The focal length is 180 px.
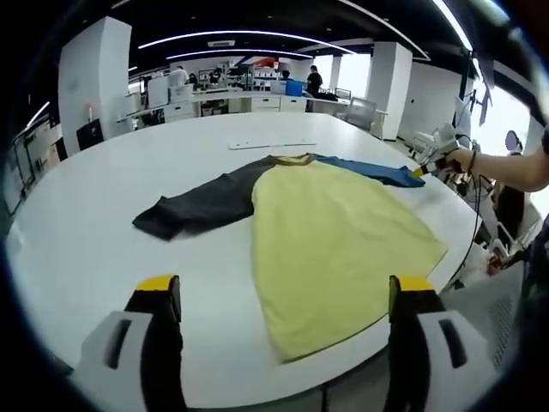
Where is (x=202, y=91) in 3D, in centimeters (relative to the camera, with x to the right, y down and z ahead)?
(-216.2, -298.0, 384.7)

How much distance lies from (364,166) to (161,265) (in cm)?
55.6

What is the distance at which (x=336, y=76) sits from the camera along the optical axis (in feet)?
16.338

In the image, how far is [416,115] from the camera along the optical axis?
11.365 feet

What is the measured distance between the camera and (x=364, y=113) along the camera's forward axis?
2.483 meters

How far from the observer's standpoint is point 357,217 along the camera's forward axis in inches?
12.37

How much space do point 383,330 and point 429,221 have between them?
303 millimetres

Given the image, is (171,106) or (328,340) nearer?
(328,340)

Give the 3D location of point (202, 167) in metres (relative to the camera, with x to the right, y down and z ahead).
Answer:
(-0.207, -0.089, 0.427)

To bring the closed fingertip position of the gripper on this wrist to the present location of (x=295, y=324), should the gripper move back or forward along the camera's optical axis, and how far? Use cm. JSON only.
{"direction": "forward", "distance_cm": 4.1}

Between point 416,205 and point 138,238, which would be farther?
point 416,205

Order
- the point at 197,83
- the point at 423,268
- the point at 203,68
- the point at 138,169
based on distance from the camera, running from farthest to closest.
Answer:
the point at 203,68 > the point at 197,83 > the point at 138,169 > the point at 423,268

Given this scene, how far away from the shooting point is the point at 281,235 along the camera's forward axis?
26.8 cm

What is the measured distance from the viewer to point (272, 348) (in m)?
0.143

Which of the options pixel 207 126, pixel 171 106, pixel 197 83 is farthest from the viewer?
pixel 197 83

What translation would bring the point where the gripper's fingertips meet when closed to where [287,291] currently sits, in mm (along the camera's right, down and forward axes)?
(9, 55, 74)

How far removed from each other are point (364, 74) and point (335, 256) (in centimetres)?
595.5

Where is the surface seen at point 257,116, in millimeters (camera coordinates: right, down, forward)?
(-140, -485, 933)

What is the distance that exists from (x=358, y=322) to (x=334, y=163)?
0.414 meters

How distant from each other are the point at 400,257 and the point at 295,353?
217 millimetres

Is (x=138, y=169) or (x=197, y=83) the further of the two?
(x=197, y=83)

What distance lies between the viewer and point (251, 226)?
11.22 inches

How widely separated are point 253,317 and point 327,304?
87mm

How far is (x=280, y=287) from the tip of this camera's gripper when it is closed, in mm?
93

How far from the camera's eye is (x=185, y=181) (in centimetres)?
37.2

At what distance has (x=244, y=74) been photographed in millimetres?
4712

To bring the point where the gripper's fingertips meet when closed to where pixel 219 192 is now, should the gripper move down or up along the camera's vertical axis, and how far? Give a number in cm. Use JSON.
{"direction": "up", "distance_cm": 7.0}
